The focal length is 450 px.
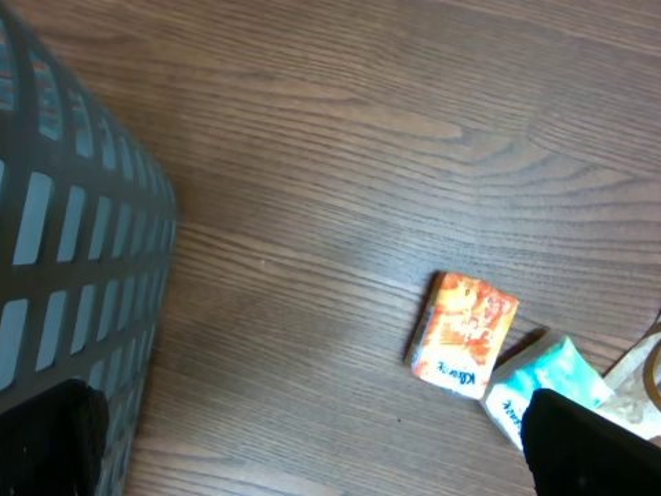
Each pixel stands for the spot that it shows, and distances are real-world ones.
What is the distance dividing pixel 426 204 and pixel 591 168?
4.97 inches

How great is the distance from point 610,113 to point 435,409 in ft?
0.842

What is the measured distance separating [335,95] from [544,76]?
0.517ft

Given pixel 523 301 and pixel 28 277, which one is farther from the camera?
pixel 523 301

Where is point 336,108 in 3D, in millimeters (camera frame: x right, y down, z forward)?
(4, -105, 336)

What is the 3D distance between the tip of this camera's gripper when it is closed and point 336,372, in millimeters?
246

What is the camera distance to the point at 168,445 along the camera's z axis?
1.089ft

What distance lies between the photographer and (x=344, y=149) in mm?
336

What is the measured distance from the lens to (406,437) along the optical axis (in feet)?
1.096

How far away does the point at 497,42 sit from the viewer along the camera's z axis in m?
0.340

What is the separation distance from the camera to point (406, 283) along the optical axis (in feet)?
1.101

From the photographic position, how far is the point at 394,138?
337 millimetres

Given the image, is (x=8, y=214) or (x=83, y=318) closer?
(x=8, y=214)

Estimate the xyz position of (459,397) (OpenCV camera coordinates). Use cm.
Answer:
(9.5, 11.1, 33.5)

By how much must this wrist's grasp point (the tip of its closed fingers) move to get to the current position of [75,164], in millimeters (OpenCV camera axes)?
(-78, -61, 46)

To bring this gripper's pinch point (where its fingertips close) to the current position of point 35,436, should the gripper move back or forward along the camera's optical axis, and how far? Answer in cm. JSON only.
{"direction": "back", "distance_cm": 2.1}

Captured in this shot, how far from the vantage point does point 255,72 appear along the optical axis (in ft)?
1.101

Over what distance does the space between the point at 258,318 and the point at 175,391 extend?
0.276 feet

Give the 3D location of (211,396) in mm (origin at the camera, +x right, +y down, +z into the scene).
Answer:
(-90, 112, 333)

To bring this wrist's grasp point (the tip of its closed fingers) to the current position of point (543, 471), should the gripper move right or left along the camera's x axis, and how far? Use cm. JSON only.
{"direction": "right", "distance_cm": 4.7}

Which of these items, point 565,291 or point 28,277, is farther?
point 565,291

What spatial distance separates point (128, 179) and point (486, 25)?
28.7cm

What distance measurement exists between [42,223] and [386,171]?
0.251 m

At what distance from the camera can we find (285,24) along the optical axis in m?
0.336

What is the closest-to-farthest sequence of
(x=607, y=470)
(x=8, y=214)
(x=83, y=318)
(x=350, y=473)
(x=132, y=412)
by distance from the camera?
(x=607, y=470)
(x=8, y=214)
(x=83, y=318)
(x=132, y=412)
(x=350, y=473)

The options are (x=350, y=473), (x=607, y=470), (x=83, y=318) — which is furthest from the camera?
(x=350, y=473)

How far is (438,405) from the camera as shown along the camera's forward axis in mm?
335
